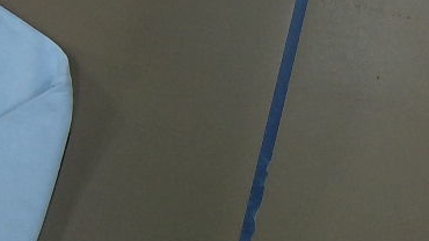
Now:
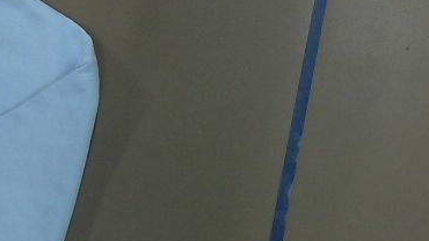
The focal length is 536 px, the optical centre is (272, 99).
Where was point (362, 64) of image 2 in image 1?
[333, 91]
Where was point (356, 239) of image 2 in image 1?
out of view
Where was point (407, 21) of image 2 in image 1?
[379, 51]
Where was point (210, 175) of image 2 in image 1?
[179, 197]
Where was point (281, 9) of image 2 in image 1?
[255, 35]
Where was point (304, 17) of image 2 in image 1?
[278, 44]
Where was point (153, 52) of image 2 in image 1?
[128, 73]
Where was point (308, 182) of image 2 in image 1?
[275, 207]
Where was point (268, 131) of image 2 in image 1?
[238, 155]
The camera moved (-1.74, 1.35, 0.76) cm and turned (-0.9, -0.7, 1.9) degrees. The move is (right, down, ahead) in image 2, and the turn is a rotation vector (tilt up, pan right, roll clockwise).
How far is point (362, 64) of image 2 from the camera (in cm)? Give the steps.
In image 1: (333, 91)
Lens distortion: small
Corrected for the turn = (333, 91) rotated by (0.9, 0.7, -1.9) degrees = (339, 80)
Shift in x = 339 - 362 = -23 px
Pixels from centre = 339 - 272 = 67 px
Depth = (focal length × move right - pixels from centre × move ahead) / shift = (536 × (-1.74) - 67 × 0.76) / (-23) = (-932.64 - 50.92) / (-23) = -983.56 / (-23) = 42.8 cm
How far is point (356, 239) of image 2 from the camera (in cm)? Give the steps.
In image 1: out of view, so can't triangulate
Estimated depth ≈ 40.1 cm
